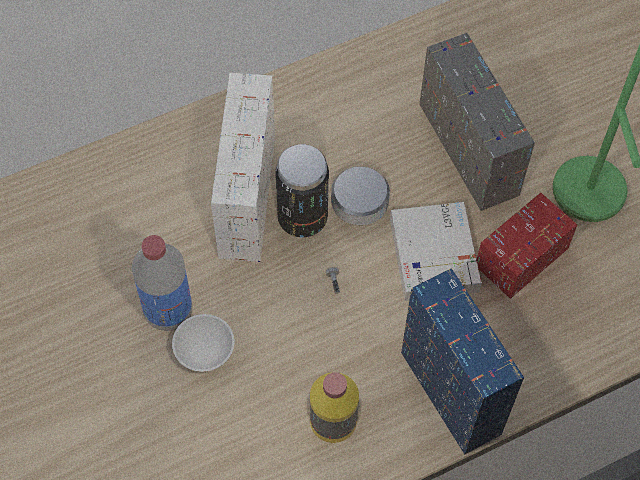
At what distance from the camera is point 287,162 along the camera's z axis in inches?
68.32

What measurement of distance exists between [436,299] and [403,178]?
0.362 m

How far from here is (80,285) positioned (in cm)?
181.1

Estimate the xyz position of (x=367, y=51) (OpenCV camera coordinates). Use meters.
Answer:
(0.075, -0.297, 2.007)

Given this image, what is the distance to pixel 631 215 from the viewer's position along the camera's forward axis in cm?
187.0

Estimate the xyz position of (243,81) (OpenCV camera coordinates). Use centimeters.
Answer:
(-10.7, -22.1, 178.1)

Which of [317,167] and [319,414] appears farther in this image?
[317,167]

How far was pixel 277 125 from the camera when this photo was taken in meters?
1.940

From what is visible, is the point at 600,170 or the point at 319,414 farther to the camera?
the point at 600,170

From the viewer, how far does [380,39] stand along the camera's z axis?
201.8 cm

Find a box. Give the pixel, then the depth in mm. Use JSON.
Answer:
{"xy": [459, 361], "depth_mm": 1537}

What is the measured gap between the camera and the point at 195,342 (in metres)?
1.766

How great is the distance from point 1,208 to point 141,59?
0.961 metres

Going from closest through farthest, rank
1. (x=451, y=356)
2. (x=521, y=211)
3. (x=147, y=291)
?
(x=451, y=356)
(x=147, y=291)
(x=521, y=211)

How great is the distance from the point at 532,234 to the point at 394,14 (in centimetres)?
117.1

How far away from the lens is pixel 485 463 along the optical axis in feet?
7.677

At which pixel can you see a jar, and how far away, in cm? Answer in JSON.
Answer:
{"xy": [302, 190], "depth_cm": 173.3}

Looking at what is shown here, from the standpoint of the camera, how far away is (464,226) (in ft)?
5.989

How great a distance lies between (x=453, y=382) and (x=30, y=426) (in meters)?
0.572
